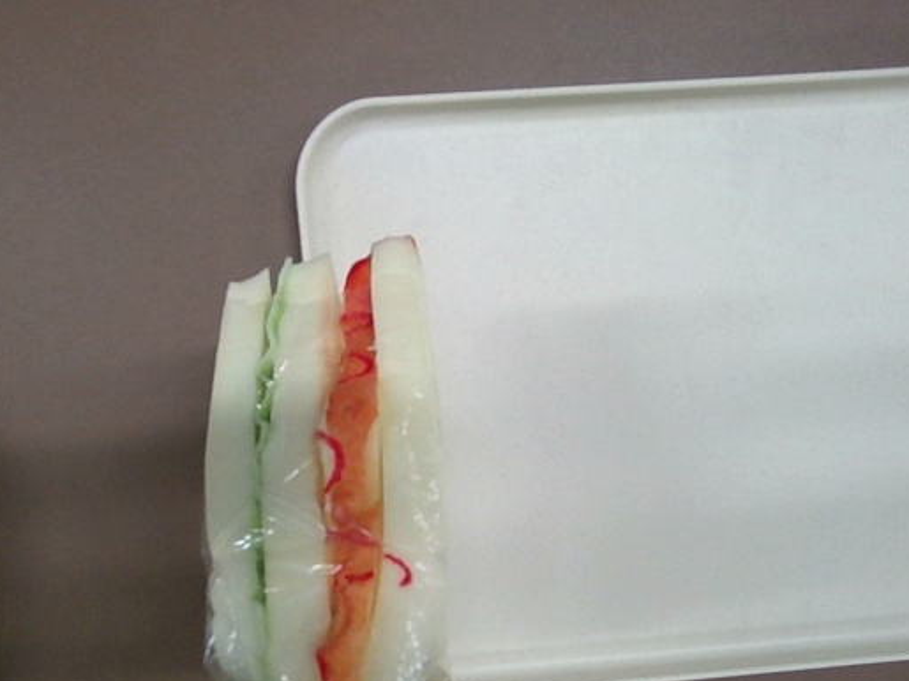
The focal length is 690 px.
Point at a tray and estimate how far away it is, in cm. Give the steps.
Location: (703, 291)
Edges: (633, 85), (667, 680)
Size in pixels = √((667 − 633)² + (680 − 85)²) = 596 px
Physical size ≈ 27.6 cm
Depth = focal length × physical size / size in pixels = 690 × 27.6 / 596 = 32.0 cm
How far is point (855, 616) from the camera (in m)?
0.338
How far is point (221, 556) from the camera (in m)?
0.144
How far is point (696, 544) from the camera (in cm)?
32.7
